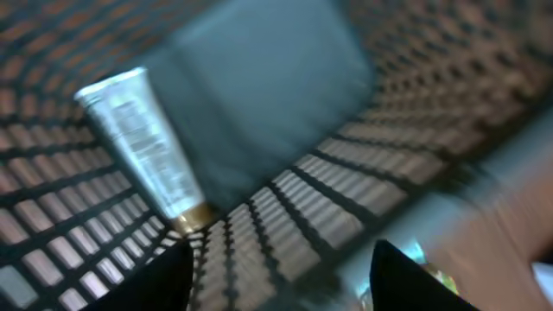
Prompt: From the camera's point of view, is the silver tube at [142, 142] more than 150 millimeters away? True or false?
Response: true

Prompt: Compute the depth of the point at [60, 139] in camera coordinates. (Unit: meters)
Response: around 0.275 meters

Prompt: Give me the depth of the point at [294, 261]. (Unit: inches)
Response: around 7.8 inches

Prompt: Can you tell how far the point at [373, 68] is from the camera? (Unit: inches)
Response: around 15.5 inches

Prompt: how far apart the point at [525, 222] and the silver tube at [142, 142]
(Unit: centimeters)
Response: around 62.3 centimeters

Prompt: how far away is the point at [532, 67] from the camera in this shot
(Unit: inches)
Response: around 8.6 inches

